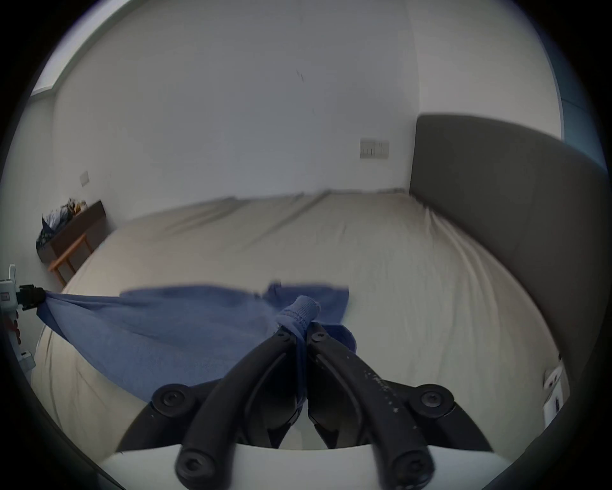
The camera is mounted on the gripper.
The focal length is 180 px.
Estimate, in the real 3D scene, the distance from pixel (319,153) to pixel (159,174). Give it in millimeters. roughly 959 mm
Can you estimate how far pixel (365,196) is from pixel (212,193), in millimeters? roughly 863 mm
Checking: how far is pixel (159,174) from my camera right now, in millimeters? roughly 797 mm
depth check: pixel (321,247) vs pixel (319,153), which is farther pixel (319,153)
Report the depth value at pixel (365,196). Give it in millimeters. roughly 916 mm
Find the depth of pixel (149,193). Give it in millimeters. roughly 842 mm
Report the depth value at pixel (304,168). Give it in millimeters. roughly 931 mm
